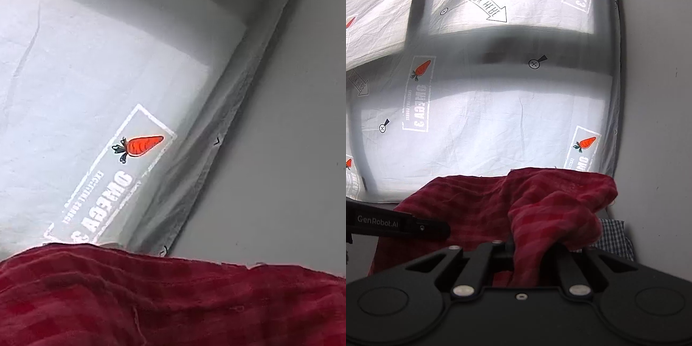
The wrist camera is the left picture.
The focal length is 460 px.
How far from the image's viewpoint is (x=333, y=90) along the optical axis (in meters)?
0.522

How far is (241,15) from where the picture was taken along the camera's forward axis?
59.0cm

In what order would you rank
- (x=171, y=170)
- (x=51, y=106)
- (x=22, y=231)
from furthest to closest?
(x=171, y=170) → (x=22, y=231) → (x=51, y=106)

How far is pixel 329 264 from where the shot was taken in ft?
1.540

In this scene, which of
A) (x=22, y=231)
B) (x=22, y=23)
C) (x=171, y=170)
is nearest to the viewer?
(x=22, y=23)

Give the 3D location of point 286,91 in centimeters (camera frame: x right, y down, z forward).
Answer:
(14.6, -11.0, 57.1)

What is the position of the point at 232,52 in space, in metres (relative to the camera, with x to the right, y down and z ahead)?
(0.085, -0.170, 0.614)

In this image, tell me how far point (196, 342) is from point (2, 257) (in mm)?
467

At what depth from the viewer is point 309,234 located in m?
0.497

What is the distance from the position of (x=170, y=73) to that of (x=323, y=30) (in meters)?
0.209

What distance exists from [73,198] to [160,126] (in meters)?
0.152

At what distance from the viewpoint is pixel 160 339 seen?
15.7 cm

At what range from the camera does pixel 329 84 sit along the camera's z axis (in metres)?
0.527

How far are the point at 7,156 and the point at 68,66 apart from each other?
130 millimetres

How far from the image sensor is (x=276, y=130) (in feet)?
1.861

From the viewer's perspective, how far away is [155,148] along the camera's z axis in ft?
2.067

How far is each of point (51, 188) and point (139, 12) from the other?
25.0 centimetres

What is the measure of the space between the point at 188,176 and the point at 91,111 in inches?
6.50

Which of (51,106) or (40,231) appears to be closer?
(51,106)

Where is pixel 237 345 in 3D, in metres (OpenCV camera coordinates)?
(0.026, 0.065, 0.164)

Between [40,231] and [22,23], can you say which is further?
[40,231]

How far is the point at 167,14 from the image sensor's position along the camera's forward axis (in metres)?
0.532

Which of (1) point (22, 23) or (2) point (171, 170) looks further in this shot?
(2) point (171, 170)
